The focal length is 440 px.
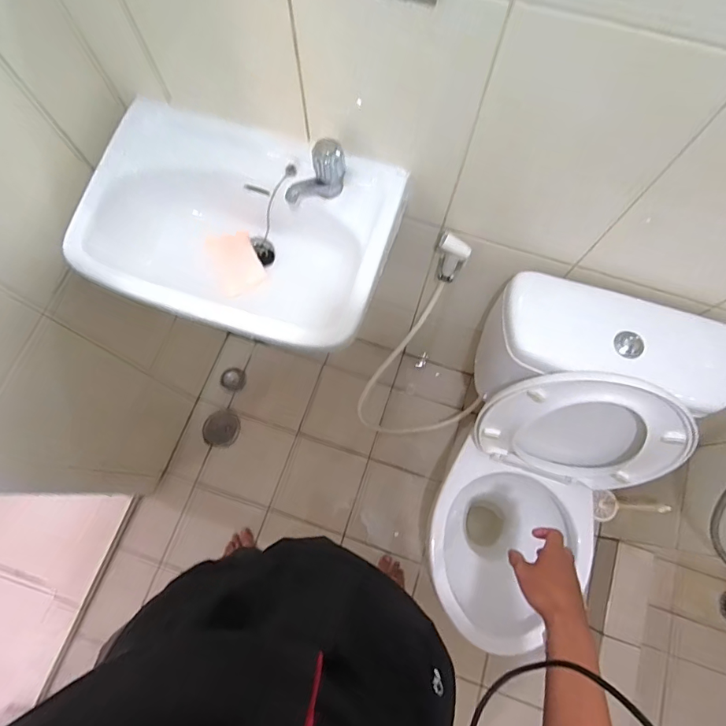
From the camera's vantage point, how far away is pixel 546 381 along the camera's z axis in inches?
29.35

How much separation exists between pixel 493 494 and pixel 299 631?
1003 millimetres

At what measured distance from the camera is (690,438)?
73.5 centimetres

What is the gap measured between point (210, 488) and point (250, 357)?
1.453 feet

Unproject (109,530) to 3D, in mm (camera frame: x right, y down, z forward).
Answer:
(-753, 498, 1317)

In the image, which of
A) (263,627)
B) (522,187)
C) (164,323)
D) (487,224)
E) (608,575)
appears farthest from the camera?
(608,575)

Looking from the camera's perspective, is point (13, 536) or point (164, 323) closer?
point (164, 323)

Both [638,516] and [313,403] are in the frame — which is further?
[313,403]

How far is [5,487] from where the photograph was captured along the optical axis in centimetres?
77.4

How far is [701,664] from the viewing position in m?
1.336

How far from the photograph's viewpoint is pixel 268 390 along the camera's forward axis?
147.5 cm

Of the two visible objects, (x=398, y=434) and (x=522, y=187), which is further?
(x=398, y=434)

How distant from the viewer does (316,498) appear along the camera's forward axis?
4.556ft

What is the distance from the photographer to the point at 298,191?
0.686 metres

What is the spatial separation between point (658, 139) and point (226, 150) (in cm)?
62.1

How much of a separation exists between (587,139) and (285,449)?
1.147 m

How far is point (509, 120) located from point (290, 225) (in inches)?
16.13

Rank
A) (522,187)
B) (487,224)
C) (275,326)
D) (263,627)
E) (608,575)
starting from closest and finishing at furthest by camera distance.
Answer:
(263,627), (522,187), (487,224), (275,326), (608,575)

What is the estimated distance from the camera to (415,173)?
0.698m

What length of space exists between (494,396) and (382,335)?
609 millimetres

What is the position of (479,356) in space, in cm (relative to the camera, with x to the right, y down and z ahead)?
(27.2, -1.6, 102.8)

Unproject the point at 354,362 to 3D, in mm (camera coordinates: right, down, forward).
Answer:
(-28, -1, 1474)

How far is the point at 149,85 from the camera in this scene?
0.750 meters
